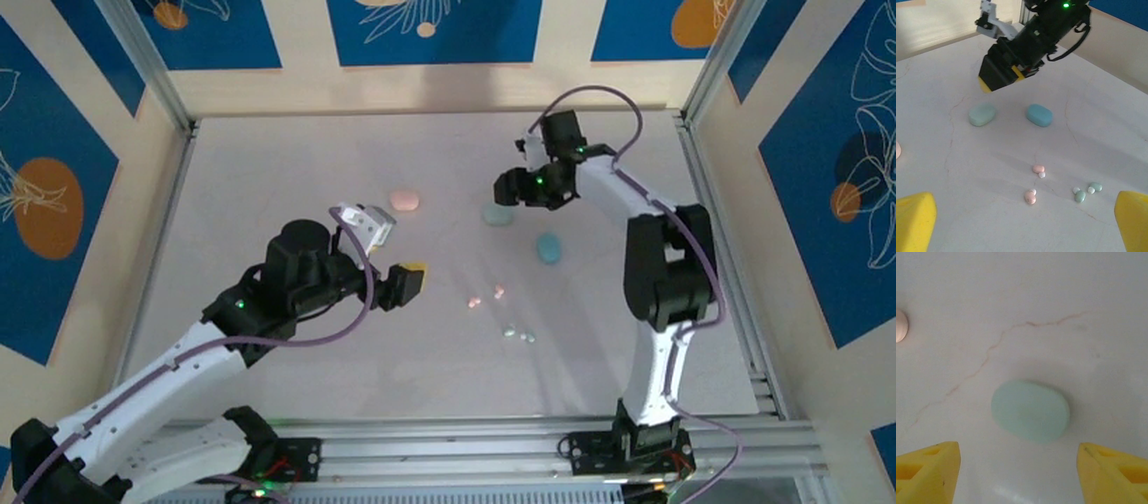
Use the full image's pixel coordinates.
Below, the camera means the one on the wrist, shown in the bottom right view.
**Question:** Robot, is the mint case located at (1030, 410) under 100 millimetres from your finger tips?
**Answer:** Yes

